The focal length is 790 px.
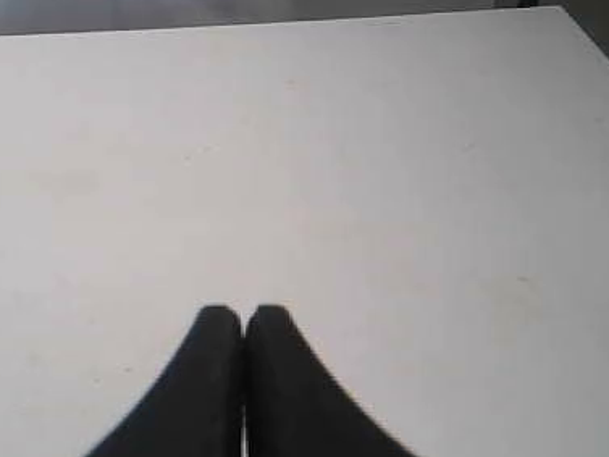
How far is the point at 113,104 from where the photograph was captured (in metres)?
0.56

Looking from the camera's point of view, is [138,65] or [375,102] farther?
[138,65]

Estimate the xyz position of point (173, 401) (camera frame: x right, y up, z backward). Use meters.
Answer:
(-0.014, -0.019, -0.087)

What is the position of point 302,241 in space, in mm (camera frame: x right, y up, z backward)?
(-1, -7, -433)

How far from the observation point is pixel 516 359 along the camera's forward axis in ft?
1.21

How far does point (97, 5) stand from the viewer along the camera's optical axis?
0.78 metres

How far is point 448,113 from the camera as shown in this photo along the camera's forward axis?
545 millimetres

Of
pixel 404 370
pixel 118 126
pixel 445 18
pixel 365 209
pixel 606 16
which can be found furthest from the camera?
pixel 606 16

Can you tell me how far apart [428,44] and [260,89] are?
148mm

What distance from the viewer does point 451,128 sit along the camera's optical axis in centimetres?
53.0

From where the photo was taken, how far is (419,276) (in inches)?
16.18

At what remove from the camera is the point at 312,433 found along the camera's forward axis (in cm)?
8.1

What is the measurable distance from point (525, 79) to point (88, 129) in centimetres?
31.1

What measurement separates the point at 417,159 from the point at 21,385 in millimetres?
271

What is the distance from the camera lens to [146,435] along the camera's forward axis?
0.261 ft

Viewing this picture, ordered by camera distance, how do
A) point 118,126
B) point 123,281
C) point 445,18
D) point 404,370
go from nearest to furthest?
point 404,370 < point 123,281 < point 118,126 < point 445,18

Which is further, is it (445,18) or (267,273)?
(445,18)

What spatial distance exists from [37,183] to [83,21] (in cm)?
36.5

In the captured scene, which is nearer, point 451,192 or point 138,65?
point 451,192

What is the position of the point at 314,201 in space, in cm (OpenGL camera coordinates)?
(0.6, 1.6, -46.5)

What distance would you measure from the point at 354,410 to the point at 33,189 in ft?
1.39

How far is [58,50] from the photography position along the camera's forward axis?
2.087ft

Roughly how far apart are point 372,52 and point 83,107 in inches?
9.00
